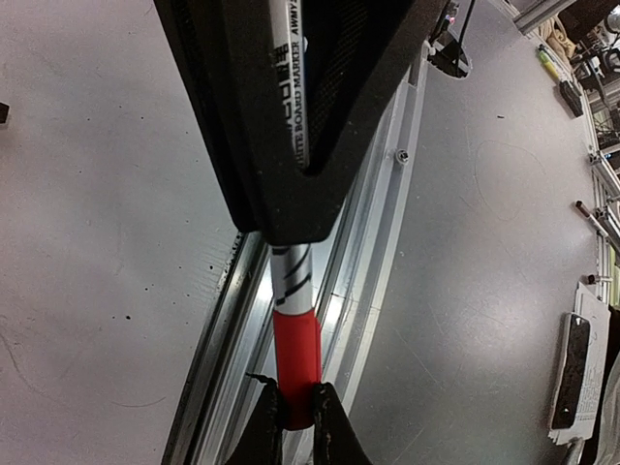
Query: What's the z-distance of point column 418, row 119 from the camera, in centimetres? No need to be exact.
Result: Roughly 28 cm.
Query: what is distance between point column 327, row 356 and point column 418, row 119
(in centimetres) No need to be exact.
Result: The distance is about 22 cm.
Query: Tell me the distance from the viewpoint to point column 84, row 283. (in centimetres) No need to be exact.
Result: It's roughly 17 cm from the lens.
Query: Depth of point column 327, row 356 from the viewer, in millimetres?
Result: Maybe 205 mm.
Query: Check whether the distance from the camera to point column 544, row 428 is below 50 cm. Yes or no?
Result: Yes
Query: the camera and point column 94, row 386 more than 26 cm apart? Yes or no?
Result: No
